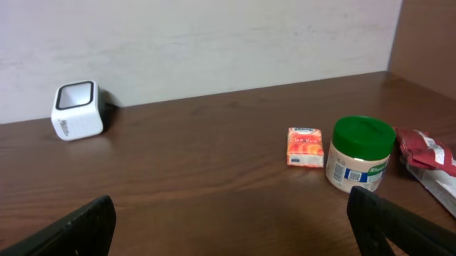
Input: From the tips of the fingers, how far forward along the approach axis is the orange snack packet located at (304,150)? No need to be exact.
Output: 22 centimetres.
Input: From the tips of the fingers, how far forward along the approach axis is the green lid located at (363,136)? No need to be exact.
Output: 17 centimetres.
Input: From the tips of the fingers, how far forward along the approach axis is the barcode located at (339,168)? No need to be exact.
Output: 17 centimetres.
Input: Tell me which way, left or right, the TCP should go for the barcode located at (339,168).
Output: Right.
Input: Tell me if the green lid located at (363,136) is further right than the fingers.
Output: Yes.
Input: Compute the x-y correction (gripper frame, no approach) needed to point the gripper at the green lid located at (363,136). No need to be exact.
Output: Right by 16 centimetres and down by 5 centimetres.
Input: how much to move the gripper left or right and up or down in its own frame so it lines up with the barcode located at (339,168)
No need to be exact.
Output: Right by 14 centimetres and down by 10 centimetres.
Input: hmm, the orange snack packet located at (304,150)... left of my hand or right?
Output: Right.
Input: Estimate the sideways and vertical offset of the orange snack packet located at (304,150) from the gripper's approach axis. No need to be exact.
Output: Right by 11 centimetres and down by 10 centimetres.
